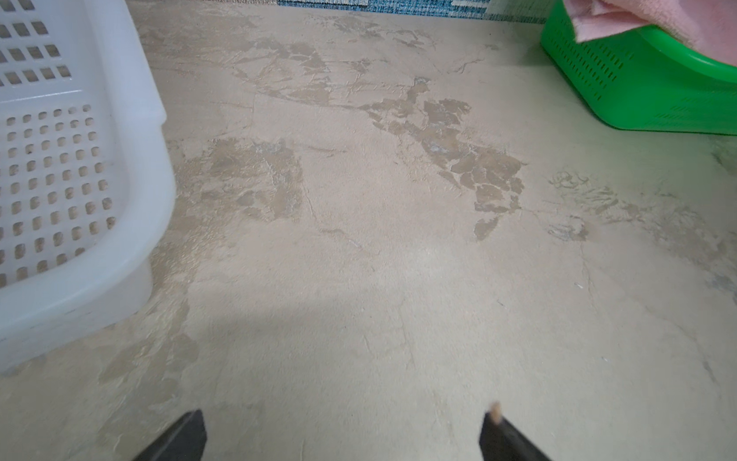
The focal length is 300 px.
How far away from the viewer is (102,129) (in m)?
0.213

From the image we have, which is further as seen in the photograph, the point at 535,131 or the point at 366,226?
the point at 535,131

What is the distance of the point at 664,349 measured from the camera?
0.816 feet

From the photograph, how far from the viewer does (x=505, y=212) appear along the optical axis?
0.280 m

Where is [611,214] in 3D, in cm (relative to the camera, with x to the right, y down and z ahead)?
(23.7, -1.5, 31.4)

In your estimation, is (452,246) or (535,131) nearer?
(452,246)

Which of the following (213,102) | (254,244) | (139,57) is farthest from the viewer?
(213,102)

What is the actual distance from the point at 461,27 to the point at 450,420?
471mm

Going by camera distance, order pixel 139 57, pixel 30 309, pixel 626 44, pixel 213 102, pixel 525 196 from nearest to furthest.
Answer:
pixel 30 309
pixel 139 57
pixel 213 102
pixel 525 196
pixel 626 44

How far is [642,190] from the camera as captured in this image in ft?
1.137

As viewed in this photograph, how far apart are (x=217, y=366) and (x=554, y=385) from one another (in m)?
0.218

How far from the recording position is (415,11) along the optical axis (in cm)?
46.7

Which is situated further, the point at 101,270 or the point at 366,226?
the point at 366,226

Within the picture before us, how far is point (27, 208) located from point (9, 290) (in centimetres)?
16.4

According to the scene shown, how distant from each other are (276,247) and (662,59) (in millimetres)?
402

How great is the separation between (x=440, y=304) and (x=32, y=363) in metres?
0.242

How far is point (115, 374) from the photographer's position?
5.88 inches

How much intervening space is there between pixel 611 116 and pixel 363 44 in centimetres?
30.9

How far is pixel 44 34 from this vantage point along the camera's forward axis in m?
0.192

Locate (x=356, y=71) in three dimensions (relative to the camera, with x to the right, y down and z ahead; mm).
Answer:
(-15, -168, 334)

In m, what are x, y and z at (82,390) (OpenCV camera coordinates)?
(-0.150, 0.079, 0.142)

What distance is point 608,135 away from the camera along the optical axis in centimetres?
38.4

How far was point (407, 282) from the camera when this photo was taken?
8.70 inches
